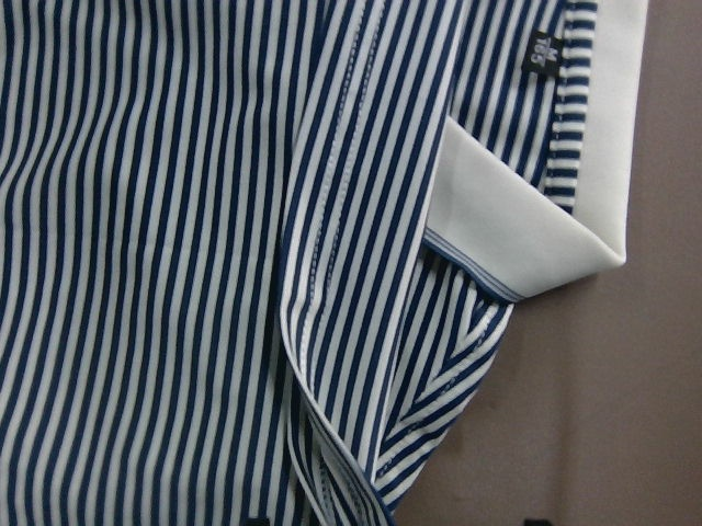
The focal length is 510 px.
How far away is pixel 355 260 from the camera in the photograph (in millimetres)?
180

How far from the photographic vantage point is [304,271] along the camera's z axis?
178mm

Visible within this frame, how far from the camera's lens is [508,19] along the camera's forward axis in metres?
0.184

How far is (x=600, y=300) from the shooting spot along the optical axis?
0.189 m

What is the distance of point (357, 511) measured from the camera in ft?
0.580

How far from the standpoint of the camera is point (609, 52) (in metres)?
0.182

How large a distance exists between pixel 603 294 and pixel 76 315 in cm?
19.5

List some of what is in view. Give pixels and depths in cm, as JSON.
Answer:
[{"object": "collar", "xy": [525, 220], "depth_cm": 17.7}]

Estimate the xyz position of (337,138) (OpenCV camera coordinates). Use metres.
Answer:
(-0.005, -0.044, 0.180)

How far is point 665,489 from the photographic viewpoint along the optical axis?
7.41 inches

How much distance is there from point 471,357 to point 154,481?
11.9 centimetres

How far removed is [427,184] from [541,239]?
4.4 cm

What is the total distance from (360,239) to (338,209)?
0.043 feet

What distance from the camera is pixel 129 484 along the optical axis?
0.178m

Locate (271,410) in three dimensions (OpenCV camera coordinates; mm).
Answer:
(-29, 53, 181)
